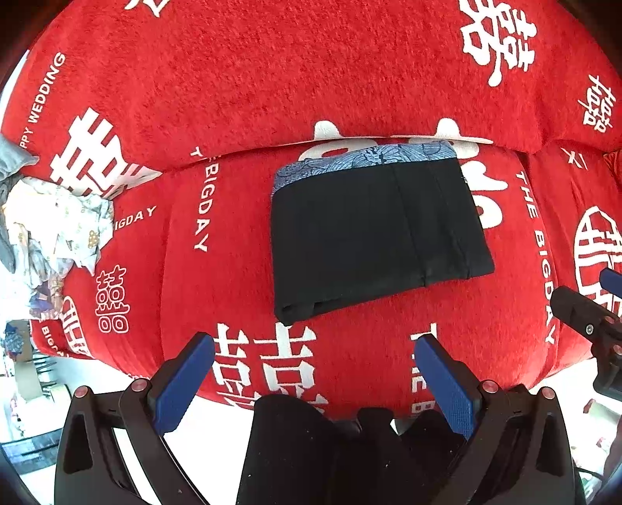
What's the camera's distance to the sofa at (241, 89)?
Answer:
26.4 centimeters
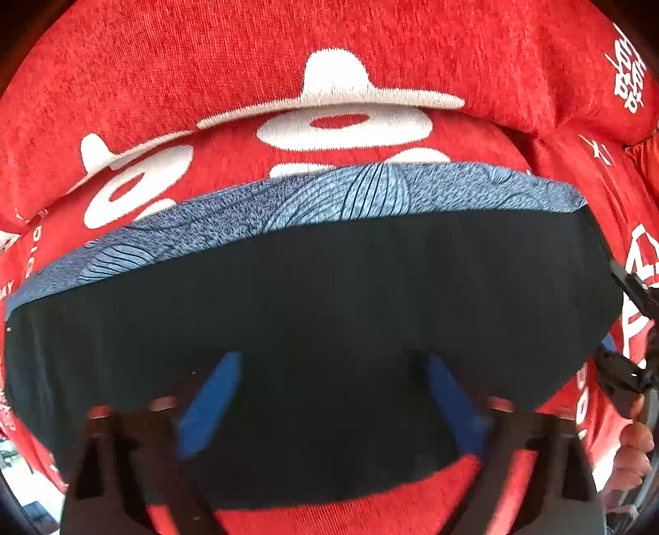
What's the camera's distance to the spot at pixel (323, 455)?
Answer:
9.1 centimeters
